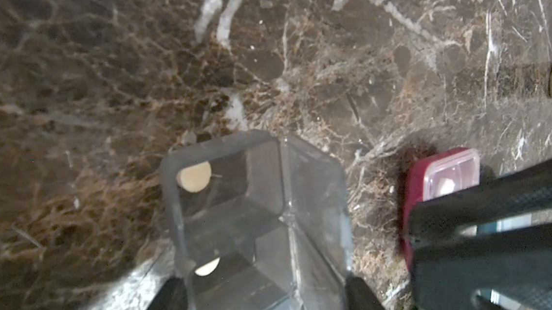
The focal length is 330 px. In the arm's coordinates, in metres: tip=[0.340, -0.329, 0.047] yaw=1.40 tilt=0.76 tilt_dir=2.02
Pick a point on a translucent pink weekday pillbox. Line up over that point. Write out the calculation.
Translucent pink weekday pillbox: pixel (441, 174)
Spot straight below the gripper: (209, 253)
Offset right in the picture: about 0.137 m
Offset up in the picture: about 0.011 m
Picture right, in the arm's axes = (cos(yaw), sin(yaw)) = (cos(1.40), sin(1.40)) = (0.170, 0.985)
Picture up, in the arm's axes = (-sin(yaw), cos(yaw)) = (-0.985, 0.170)
Move = offset right * picture right + offset up * picture up = 0.137 * (0.170, 0.985) + 0.011 * (-0.985, 0.170) = (0.012, 0.137) m
New position = tip + move = (0.340, -0.329) + (0.012, 0.137) = (0.352, -0.192) m
Distance to move = sqrt(0.012^2 + 0.137^2) = 0.138 m
Lined up to begin with (within 0.02 m)? 0.138 >= 0.02, so no
